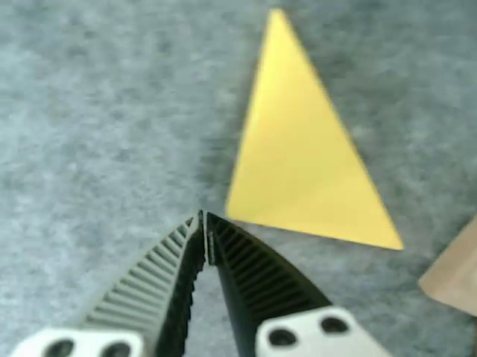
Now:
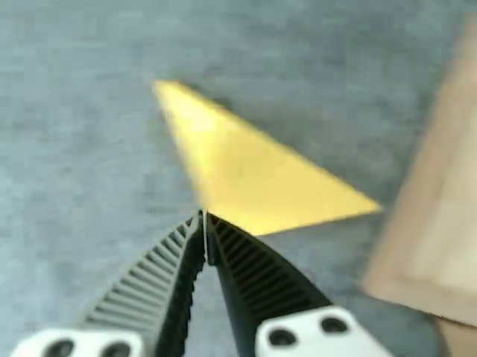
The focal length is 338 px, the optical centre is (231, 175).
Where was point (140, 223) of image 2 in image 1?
[169, 206]
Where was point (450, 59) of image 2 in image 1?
out of view
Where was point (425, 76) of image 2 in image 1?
out of view
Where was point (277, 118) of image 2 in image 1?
[358, 97]
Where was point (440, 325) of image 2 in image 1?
out of view
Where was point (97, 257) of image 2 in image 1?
[114, 239]
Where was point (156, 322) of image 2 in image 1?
on the gripper
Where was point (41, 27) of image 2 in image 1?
out of view
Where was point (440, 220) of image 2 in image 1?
out of view
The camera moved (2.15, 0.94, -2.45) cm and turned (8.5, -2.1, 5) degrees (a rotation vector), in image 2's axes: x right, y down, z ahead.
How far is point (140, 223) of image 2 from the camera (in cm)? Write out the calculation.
Match in image 1: (169, 206)
Lens distortion: small
Corrected for the turn = (169, 206) rotated by (-8.5, 2.1, -5) degrees = (185, 262)
Shift in x = 185 − 140 = 45 px
Pixels from centre = 185 − 231 = -46 px
Depth = (focal length × move right − pixels from centre × move ahead) ÷ shift = (338 × 2.15 − (-46) × (-2.45)) ÷ 45 = (726.7 − 112.7) ÷ 45 = 614 ÷ 45 = 13.6 cm
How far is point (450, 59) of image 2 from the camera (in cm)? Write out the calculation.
Match in image 1: out of view, so can't triangulate
Estimated depth ≈ 11.5 cm
